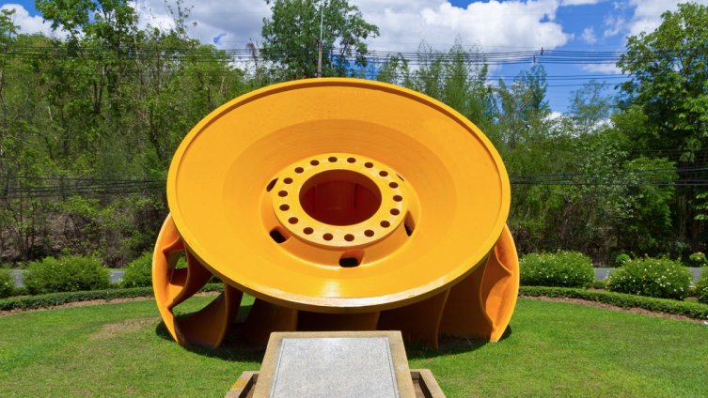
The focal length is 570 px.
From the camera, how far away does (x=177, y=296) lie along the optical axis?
8148 millimetres

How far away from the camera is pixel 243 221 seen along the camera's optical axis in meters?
7.32

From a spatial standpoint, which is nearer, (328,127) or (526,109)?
(328,127)

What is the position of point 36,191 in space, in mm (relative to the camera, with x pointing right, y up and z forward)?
(-13592, 302, 24751)

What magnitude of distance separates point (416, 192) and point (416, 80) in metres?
22.9

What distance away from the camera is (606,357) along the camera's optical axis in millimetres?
7613

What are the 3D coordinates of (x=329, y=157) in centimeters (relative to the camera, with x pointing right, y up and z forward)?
(-34, 59, 806)

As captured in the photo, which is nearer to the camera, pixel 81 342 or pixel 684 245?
pixel 81 342

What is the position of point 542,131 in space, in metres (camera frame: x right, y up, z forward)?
(9.54, 3.39, 28.89)

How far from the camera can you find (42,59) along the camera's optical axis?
1156 inches

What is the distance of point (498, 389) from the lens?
6.12m

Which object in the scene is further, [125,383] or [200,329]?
[200,329]

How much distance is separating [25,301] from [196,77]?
18426mm

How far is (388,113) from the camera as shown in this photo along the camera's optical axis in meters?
8.35

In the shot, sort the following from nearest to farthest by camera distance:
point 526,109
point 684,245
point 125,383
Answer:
1. point 125,383
2. point 684,245
3. point 526,109

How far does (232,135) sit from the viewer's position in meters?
7.99

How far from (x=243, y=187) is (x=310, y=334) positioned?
312 centimetres

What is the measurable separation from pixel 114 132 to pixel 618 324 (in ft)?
81.8

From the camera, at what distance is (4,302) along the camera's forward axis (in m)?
13.5

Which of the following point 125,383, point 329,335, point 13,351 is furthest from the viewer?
point 13,351

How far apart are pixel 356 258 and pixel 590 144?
929 inches

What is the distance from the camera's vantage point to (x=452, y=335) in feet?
27.1

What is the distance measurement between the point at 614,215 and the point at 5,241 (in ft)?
96.1
